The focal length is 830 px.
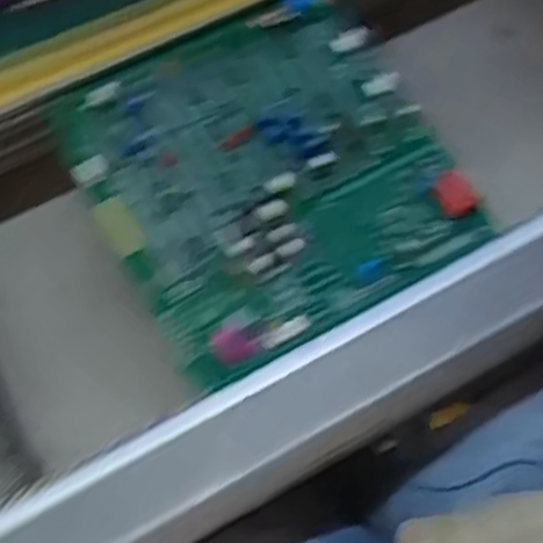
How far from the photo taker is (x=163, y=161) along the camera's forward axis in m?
0.435

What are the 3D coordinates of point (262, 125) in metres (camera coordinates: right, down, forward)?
(-0.005, -0.079, 0.450)

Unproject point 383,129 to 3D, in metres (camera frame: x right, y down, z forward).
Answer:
(0.060, -0.077, 0.446)

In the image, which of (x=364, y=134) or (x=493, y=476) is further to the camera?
(x=493, y=476)

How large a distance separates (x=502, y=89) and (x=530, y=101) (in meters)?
0.022

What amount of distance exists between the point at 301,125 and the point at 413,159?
0.063 metres

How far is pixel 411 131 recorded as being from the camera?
44.2 cm

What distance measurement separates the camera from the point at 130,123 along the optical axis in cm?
44.3

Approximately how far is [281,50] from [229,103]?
0.158ft

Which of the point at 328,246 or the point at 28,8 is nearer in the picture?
the point at 328,246

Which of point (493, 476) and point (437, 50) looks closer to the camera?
point (493, 476)

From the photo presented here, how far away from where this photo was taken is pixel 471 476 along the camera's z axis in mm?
532

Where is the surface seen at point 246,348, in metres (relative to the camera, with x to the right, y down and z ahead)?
(-0.012, 0.037, 0.401)

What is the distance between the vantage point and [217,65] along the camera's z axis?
464 millimetres

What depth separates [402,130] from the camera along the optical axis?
0.444 m

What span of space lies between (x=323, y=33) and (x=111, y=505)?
281 millimetres

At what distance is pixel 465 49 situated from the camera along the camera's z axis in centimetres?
61.6

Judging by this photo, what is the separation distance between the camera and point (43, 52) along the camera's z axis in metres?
0.463

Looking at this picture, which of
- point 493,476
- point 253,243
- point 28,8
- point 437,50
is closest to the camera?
point 253,243

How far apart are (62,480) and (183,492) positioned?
0.181ft

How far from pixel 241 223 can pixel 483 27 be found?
11.19 inches

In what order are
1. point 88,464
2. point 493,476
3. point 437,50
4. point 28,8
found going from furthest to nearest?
point 437,50
point 493,476
point 28,8
point 88,464

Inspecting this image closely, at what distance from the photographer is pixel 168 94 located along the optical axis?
453mm
